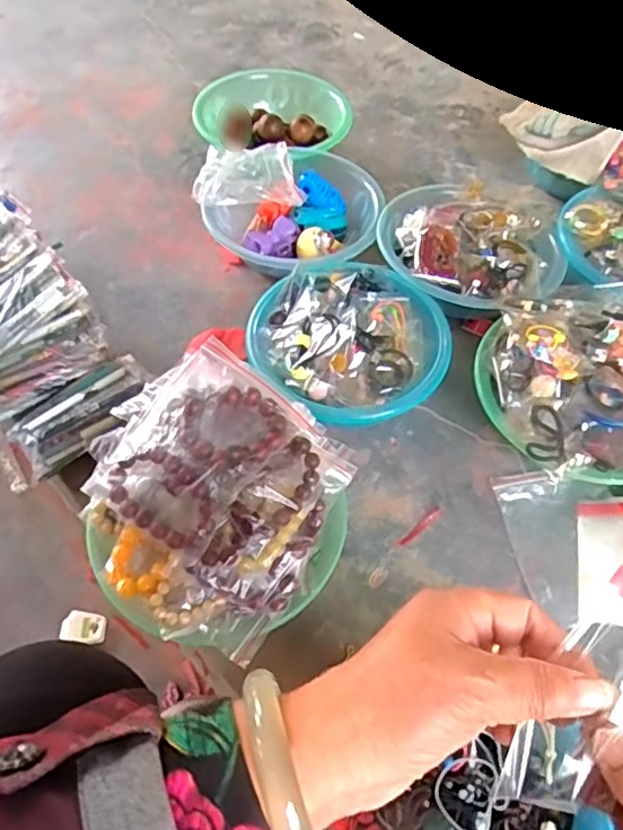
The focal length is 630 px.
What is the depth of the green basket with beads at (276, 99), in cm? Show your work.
Opposite edges: (192, 105), (353, 115)
True span ≈ 25.4 cm
Apparent span = √((353 - 192)² + (115 - 105)²) = 161 px
Distance = focal length × true span / apparent span = 630 × 25.4 / 161 = 99.4 cm
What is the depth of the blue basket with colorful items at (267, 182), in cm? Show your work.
Opposite edges: (193, 199), (384, 199)
True span ≈ 26.0 cm
Apparent span = 384 - 193 = 191 px
Distance = focal length × true span / apparent span = 630 × 26.0 / 191 = 85.8 cm
